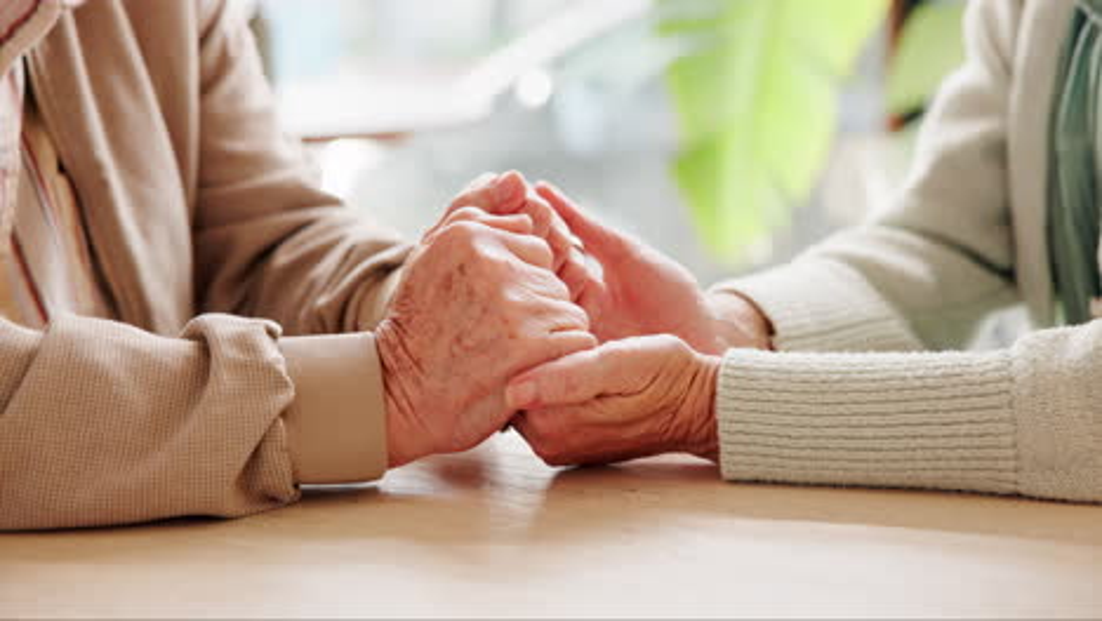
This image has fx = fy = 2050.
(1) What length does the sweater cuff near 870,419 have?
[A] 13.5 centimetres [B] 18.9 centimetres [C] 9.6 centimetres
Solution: [A] 13.5 centimetres
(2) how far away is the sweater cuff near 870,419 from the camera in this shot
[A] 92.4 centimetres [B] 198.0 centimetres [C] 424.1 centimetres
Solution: [A] 92.4 centimetres
